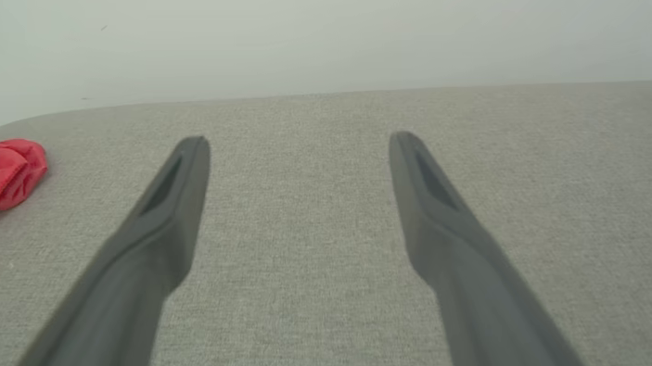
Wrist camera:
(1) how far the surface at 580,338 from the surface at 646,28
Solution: approximately 60.1 centimetres
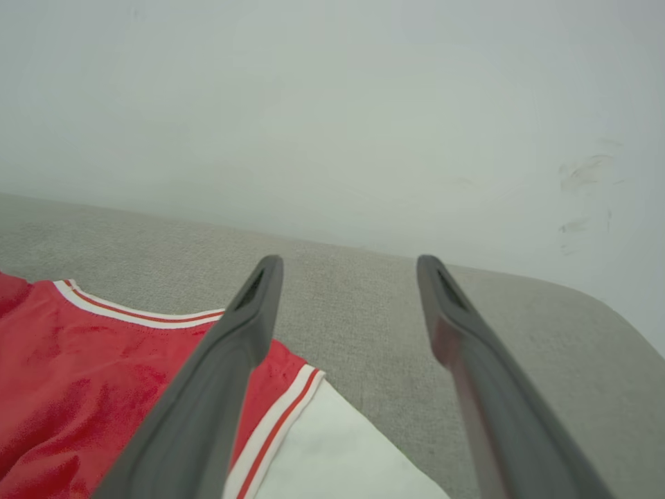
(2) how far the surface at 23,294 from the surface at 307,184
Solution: approximately 40.1 centimetres
